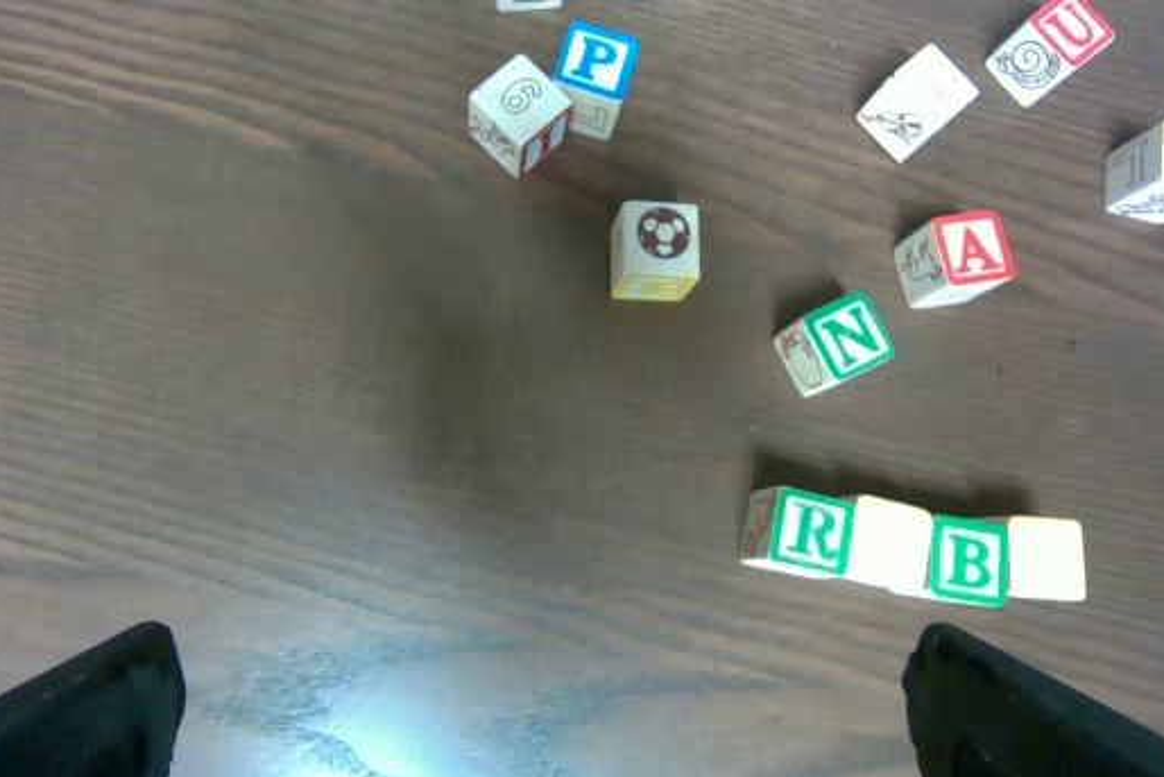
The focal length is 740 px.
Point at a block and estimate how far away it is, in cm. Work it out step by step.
Location: (922, 98)
Opposite edges: (892, 77), (938, 128)
Size in pixels = sqrt((938 - 892)^2 + (128 - 77)^2) = 69 px
Actual size ≈ 2.9 cm
Depth = focal length * actual size / size in pixels = 740 * 2.9 / 69 = 31.1 cm
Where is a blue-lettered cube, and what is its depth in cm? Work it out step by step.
Location: (601, 48)
Opposite edges: (558, 68), (627, 91)
Size in pixels = sqrt((627 - 558)^2 + (91 - 68)^2) = 73 px
Actual size ≈ 2.9 cm
Depth = focal length * actual size / size in pixels = 740 * 2.9 / 73 = 29.4 cm
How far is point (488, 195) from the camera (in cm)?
31.3
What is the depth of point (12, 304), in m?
0.288
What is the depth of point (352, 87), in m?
0.317
